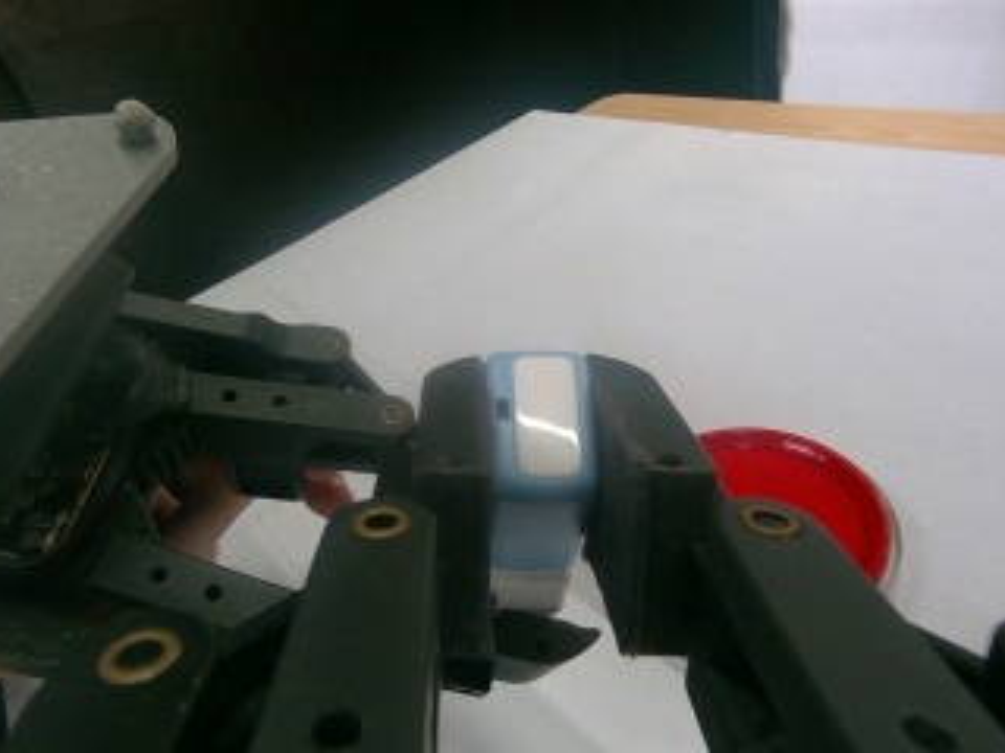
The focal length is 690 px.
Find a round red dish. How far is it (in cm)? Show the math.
Location: (777, 465)
Opposite edges: (713, 430), (896, 541)
Size in the image = sqrt((896 - 713)**2 + (541 - 430)**2) = 214 px
Actual size ~ 6.4 cm
Depth = focal length * actual size / size in the image = 690 * 6.4 / 214 = 20.6 cm
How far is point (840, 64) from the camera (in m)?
1.465
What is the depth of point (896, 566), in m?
0.192
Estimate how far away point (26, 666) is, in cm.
10.8
